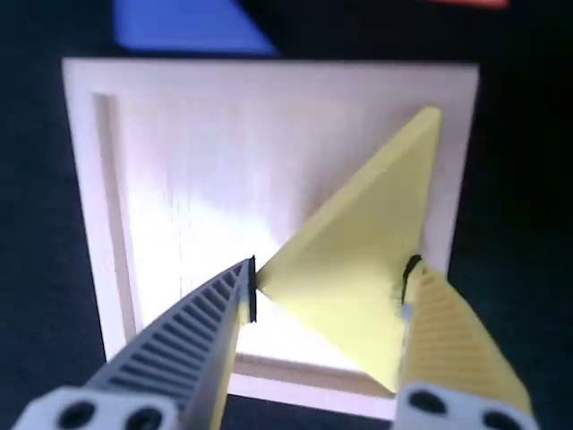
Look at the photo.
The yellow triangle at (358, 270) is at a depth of 11.7 cm.
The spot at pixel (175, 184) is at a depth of 14.1 cm.
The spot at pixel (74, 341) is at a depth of 17.8 cm.
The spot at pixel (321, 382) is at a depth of 15.0 cm.
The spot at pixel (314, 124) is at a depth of 12.5 cm.
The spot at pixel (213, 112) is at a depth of 13.0 cm.
